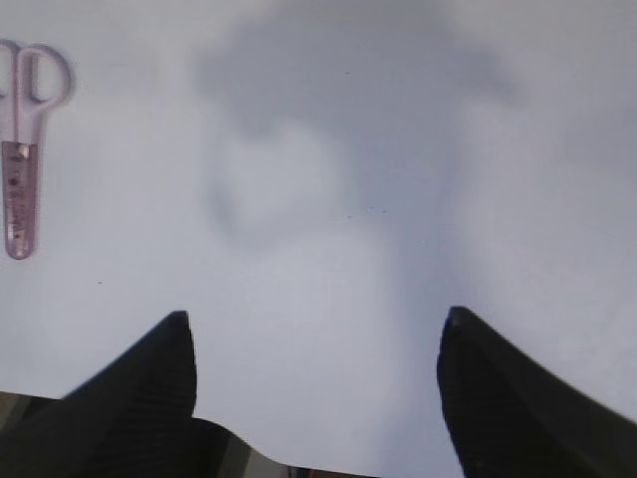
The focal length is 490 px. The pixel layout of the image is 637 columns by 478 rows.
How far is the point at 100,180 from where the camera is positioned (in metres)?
0.286

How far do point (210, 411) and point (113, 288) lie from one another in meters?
0.099

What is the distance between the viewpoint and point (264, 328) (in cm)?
30.3

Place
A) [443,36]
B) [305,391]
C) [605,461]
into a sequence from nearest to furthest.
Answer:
1. [605,461]
2. [443,36]
3. [305,391]

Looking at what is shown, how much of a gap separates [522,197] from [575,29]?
0.096m

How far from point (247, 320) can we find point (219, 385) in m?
0.047

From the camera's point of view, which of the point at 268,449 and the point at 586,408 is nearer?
the point at 586,408

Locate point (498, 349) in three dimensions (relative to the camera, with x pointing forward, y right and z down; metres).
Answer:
(0.095, 0.034, 0.025)

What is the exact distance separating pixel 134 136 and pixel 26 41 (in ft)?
0.252

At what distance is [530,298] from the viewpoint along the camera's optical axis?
29.8 centimetres

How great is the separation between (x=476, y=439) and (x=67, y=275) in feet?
0.887

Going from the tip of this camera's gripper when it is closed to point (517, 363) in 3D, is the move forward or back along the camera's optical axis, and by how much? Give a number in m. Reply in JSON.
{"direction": "back", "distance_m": 0.031}

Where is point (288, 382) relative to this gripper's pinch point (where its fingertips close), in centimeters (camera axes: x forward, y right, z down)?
(18.8, -1.9, 7.7)

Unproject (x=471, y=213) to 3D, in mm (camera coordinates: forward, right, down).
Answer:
(289, 89, -4)

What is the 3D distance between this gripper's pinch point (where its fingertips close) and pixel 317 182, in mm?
172

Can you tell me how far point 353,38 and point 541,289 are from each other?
185mm

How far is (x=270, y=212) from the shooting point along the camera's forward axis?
29.0cm

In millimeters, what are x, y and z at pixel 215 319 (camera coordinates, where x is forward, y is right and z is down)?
(302, -65, 61)

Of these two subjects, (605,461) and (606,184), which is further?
(606,184)

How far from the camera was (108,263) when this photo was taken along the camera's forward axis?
0.295 metres

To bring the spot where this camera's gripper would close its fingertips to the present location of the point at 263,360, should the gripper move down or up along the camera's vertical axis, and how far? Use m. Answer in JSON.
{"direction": "down", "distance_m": 0.063}

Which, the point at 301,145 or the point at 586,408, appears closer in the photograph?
the point at 586,408

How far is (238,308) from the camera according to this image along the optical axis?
300mm

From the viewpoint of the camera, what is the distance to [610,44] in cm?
27.2

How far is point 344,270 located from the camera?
296 millimetres

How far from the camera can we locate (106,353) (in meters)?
0.306

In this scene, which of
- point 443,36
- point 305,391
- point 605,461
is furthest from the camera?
point 305,391
